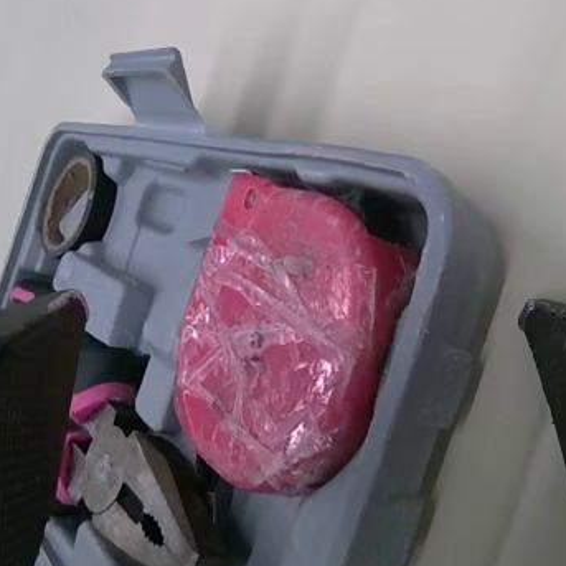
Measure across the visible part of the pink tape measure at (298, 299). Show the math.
Actual size ≈ 5.8 cm
Opposite edges: (239, 489), (330, 197)
Size in pixels = √((330 - 239)² + (489 - 197)²) = 306 px
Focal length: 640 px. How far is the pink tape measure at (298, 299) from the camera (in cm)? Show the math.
Distance = focal length · actual size / size in pixels = 640 · 5.8 / 306 = 12.1 cm
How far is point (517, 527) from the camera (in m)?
0.102
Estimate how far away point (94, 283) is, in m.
0.205
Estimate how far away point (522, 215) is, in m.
0.114
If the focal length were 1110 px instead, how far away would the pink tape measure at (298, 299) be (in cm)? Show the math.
Distance = focal length · actual size / size in pixels = 1110 · 5.8 / 306 = 21.0 cm
